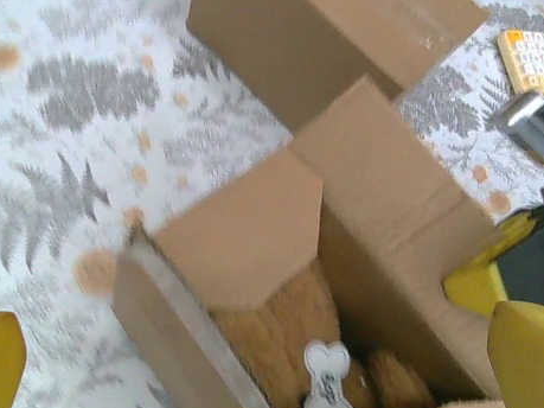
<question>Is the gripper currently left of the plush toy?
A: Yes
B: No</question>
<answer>A</answer>
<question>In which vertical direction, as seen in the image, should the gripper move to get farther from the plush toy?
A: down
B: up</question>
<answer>B</answer>
